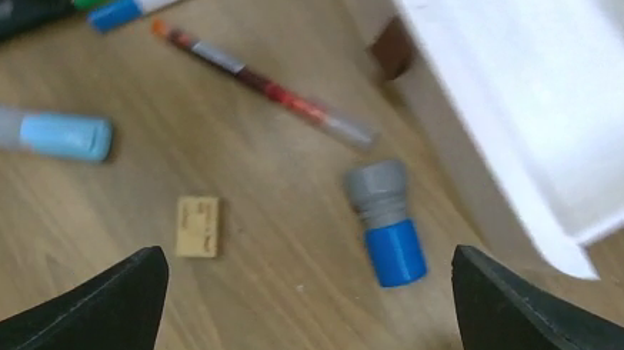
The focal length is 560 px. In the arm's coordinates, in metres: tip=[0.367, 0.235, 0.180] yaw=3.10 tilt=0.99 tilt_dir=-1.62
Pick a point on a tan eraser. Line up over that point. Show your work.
Tan eraser: at (197, 212)
Spot straight below the gripper: (314, 256)
Offset right in the picture ~ -0.063 m
Offset up in the picture ~ 0.024 m
Picture right, in the arm's axes = (cos(yaw), sin(yaw)) = (cos(3.10), sin(3.10)) = (-0.999, 0.042)
Picture up, in the arm's axes = (-sin(yaw), cos(yaw)) = (-0.042, -0.999)
Move = offset right * picture right + offset up * picture up = -0.063 * (-0.999, 0.042) + 0.024 * (-0.042, -0.999) = (0.062, -0.027) m
Goal = tip + move = (0.367, 0.235) + (0.062, -0.027) = (0.429, 0.208) m
Distance to move = sqrt(0.062**2 + (-0.027)**2) = 0.068 m
Already lined up (within 0.02 m)? 0.068 >= 0.02, so no
